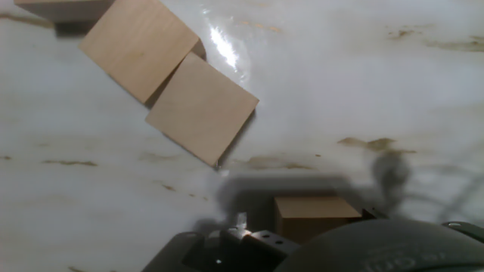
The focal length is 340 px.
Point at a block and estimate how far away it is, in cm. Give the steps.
Pixel: (204, 106)
Endpoints: (167, 85), (236, 134)
Size in the image = √((236 - 167)² + (134 - 85)²) = 85 px
Actual size ≈ 4.8 cm
Distance = focal length × actual size / size in the image = 340 × 4.8 / 85 = 19.2 cm
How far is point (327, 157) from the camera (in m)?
0.251
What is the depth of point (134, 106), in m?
0.244
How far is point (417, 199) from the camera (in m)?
0.256
